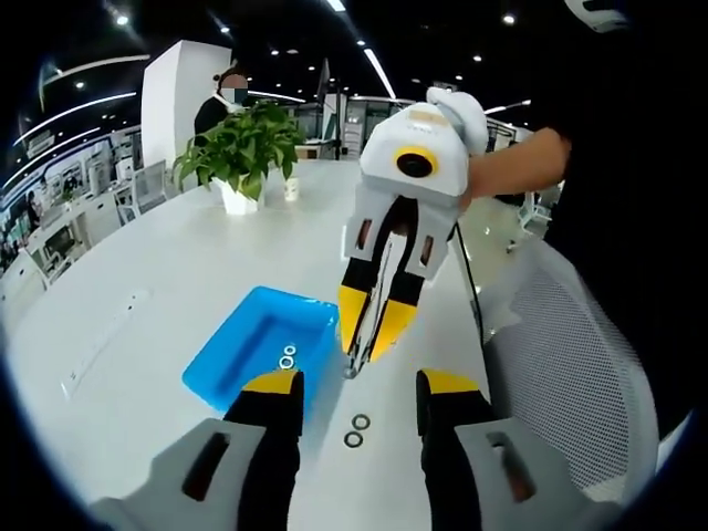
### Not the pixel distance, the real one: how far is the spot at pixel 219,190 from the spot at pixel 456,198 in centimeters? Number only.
106.5

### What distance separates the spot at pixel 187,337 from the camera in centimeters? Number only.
25.8

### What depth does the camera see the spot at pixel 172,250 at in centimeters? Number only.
44.7

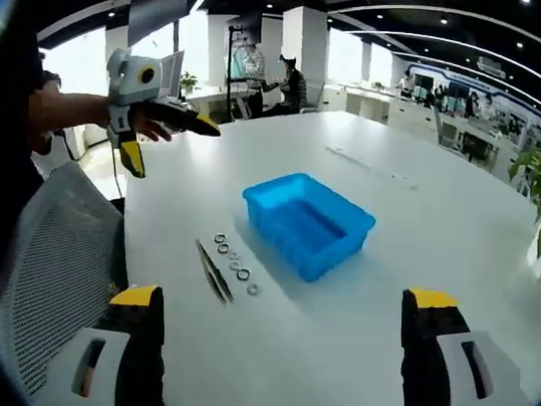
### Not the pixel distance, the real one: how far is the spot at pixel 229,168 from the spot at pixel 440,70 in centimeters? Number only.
677.4

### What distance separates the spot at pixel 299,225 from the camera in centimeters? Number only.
33.1

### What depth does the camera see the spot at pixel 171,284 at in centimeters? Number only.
23.6

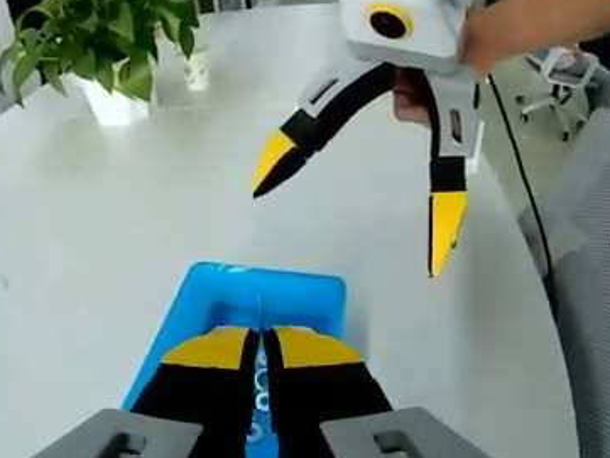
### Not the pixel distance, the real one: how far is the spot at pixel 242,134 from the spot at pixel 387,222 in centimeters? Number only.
27.9

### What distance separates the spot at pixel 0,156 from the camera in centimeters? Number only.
54.0

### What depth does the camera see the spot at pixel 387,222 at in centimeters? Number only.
37.6

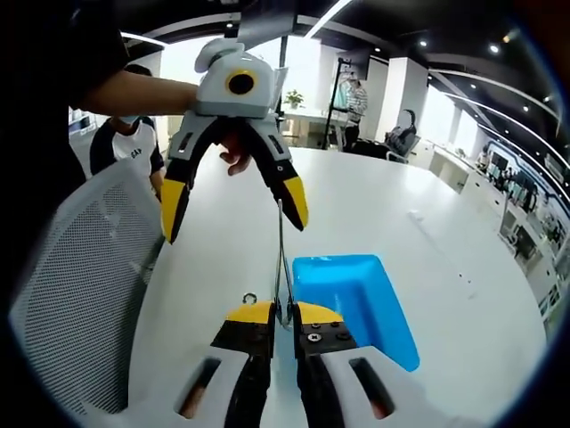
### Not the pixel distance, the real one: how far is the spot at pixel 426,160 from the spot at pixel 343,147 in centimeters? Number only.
161.8

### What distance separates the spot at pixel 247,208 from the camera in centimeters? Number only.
38.2

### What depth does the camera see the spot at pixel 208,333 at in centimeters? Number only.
17.7

